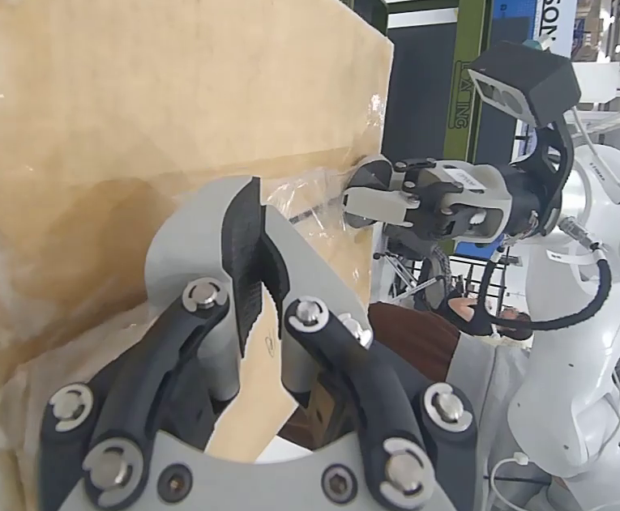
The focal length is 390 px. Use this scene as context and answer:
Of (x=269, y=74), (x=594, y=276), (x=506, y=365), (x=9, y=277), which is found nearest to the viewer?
(x=9, y=277)

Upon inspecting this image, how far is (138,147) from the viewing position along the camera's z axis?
0.335ft

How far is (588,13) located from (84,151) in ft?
21.696

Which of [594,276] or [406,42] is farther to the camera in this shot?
[406,42]

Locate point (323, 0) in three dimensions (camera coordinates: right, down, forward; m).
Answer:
(0.008, -0.130, 0.186)

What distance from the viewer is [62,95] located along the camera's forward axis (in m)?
0.077

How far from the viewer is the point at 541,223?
308 mm

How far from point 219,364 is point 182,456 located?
30mm

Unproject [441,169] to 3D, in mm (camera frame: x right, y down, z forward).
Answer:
(104, -69, 316)

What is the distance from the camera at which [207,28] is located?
0.116 meters

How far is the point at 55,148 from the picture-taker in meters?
0.078

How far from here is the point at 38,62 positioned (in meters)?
0.070

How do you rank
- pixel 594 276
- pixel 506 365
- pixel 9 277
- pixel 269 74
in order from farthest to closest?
pixel 506 365 > pixel 594 276 > pixel 269 74 > pixel 9 277

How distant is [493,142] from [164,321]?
136.4 cm

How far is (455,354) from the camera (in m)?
0.880

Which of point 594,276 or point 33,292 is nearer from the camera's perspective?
point 33,292

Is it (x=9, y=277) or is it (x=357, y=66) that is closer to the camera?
(x=9, y=277)

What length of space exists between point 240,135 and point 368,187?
0.553 ft

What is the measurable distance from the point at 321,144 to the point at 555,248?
0.212 metres

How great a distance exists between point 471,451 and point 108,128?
0.341 ft

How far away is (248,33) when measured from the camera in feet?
0.448

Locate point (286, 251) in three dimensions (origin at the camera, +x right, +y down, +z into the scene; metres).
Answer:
(-0.007, -0.001, 0.113)

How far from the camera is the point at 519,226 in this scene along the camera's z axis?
30.7cm
